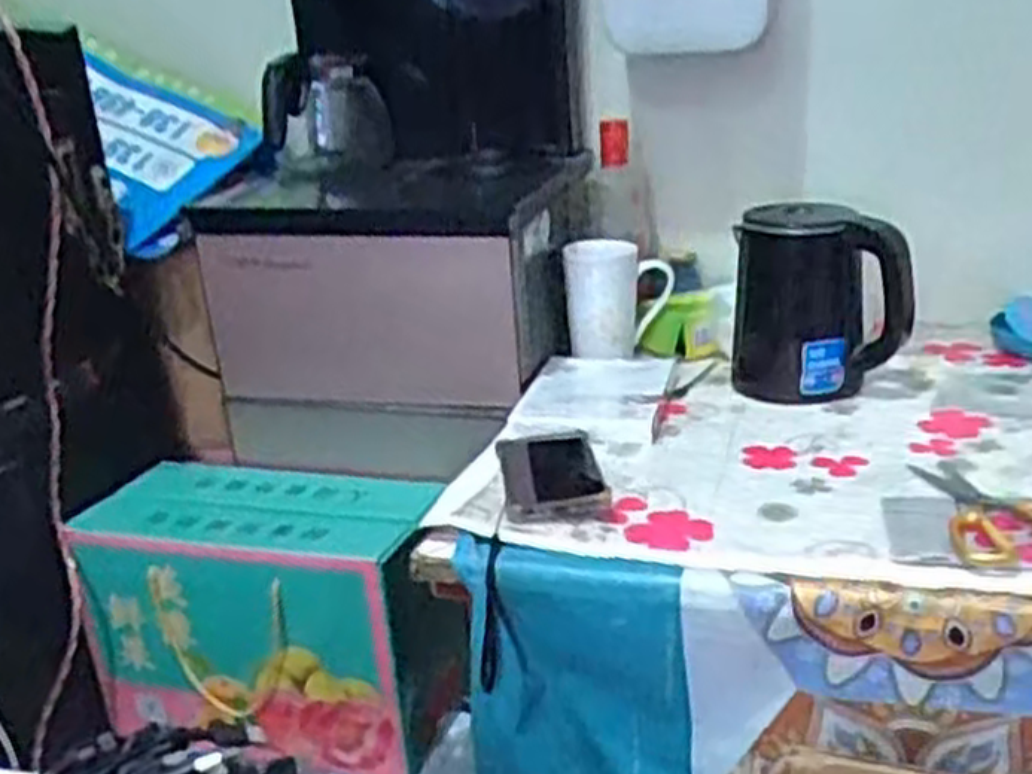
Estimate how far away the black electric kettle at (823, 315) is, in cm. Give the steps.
Endpoints: (822, 202), (822, 402)
Physical size ≈ 19.2 cm
Apparent size = 402 − 202 = 200 px
Focal length ≈ 1150 px
Distance = focal length × physical size ÷ apparent size = 1150 × 19.2 ÷ 200 = 110.4 cm
